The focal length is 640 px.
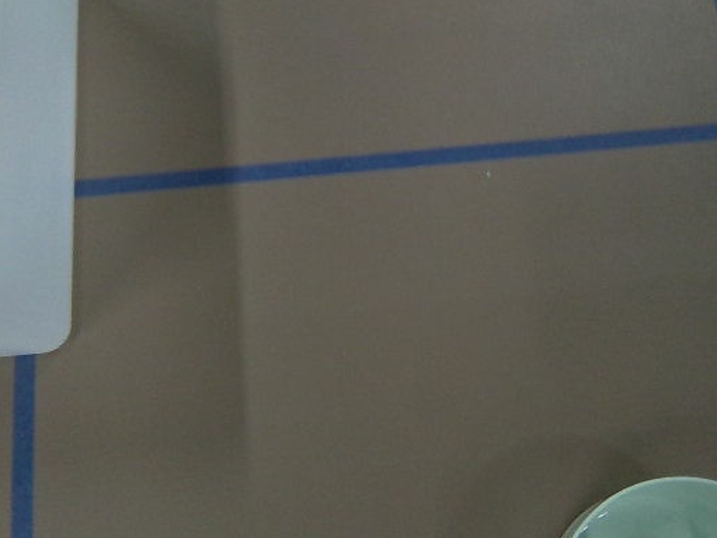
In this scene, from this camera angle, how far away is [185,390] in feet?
1.04

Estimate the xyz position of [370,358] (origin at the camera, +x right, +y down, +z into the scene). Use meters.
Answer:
(0.006, 0.045, 0.320)

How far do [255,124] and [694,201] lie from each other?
242 mm

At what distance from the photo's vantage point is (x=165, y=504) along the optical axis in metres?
0.30

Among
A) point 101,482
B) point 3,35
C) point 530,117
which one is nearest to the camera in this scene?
point 3,35

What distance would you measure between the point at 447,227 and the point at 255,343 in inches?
4.57

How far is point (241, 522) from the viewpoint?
0.30 meters

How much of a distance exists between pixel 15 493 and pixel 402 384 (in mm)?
188

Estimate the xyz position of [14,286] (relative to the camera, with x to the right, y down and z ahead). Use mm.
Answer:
(-138, 7, 264)

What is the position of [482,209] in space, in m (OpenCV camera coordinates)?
(0.066, -0.032, 0.340)

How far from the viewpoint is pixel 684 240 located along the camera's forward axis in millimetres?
335

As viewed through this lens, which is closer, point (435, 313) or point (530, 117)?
point (435, 313)

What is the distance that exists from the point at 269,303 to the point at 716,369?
23.1 centimetres

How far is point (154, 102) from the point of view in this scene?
1.165 feet

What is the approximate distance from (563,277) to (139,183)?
0.746ft

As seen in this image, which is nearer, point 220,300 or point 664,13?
point 220,300

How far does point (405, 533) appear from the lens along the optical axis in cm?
29.8

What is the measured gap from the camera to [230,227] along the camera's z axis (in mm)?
337

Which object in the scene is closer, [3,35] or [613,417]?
[3,35]

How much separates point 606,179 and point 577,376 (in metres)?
0.11

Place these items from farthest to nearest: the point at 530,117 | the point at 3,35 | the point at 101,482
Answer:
1. the point at 530,117
2. the point at 101,482
3. the point at 3,35

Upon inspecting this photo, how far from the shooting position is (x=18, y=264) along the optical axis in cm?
27.0

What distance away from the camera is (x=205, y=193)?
0.34 metres
